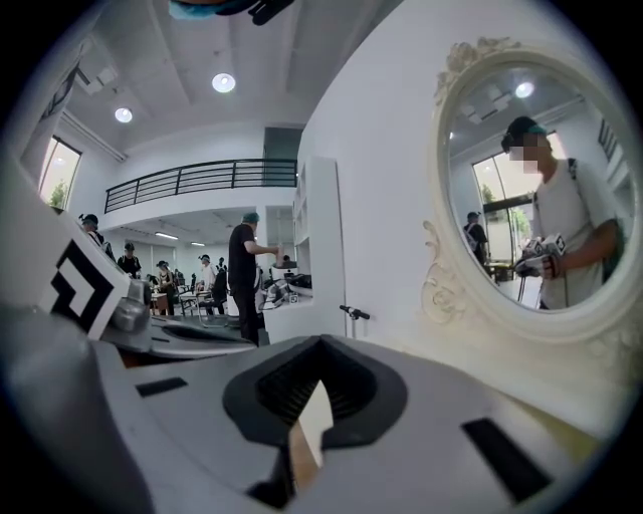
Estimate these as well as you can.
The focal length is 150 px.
* **the spot at pixel (x=376, y=272) depth from viewpoint (mm):** 718
* **range to the spot at pixel (x=339, y=280) (mm):** 1101
* **the spot at pixel (x=319, y=272) depth (from camera) (mm):** 1066
